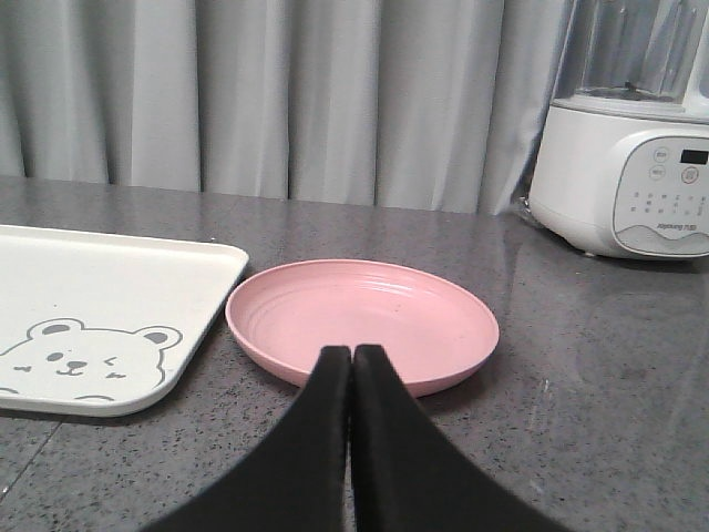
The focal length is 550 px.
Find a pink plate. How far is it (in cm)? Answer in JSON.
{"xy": [437, 331], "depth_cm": 42.4}
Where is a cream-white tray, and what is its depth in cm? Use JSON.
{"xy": [106, 315], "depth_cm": 41.4}
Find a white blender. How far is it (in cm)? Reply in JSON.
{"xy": [622, 177], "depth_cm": 58.9}
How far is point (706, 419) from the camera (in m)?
0.359
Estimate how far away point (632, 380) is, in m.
0.398
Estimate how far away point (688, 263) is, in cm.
66.9
